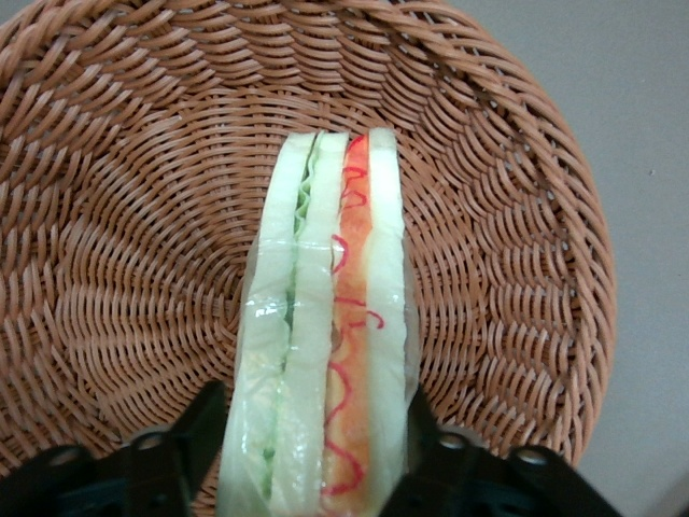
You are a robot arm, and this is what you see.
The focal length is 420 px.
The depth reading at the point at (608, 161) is 8.4 inches.
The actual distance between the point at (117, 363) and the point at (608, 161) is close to 10.7 inches.
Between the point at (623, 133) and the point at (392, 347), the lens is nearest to the point at (392, 347).
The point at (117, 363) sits 8.4 inches from the camera.
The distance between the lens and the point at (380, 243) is 5.5 inches.
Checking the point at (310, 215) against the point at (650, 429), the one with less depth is the point at (310, 215).
